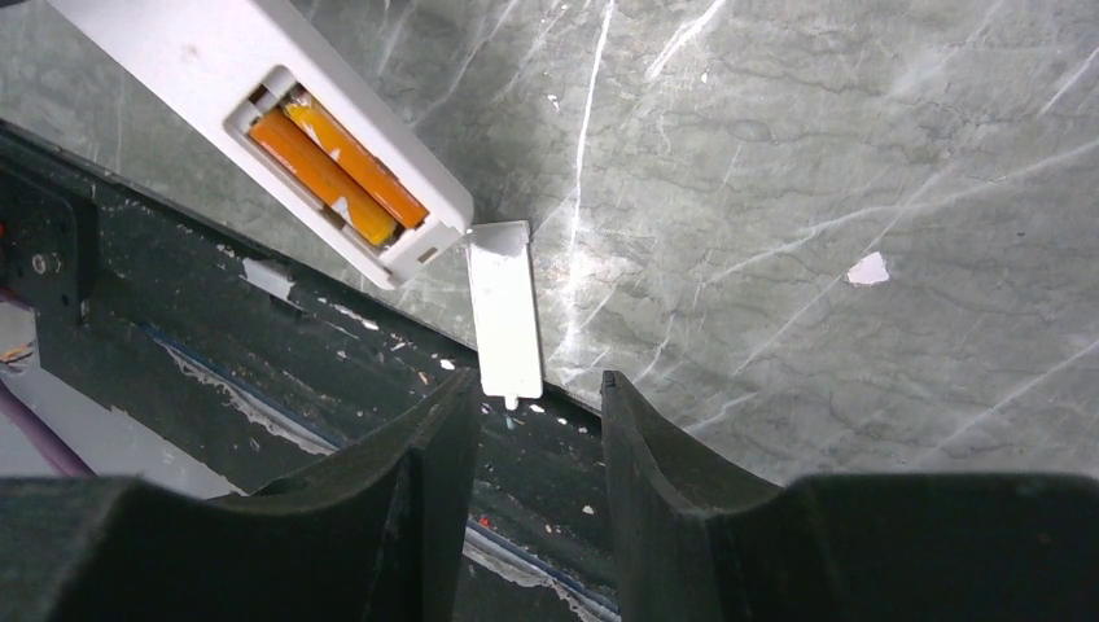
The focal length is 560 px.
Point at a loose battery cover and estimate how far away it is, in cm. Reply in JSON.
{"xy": [506, 311], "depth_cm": 19.7}
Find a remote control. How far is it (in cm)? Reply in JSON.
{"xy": [174, 52], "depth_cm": 12.7}
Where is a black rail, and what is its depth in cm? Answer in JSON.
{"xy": [195, 325], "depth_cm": 26.8}
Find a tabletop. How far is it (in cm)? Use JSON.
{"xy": [843, 156], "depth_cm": 14.6}
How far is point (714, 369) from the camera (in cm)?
17.3
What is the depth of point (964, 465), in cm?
15.1
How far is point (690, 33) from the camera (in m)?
0.154
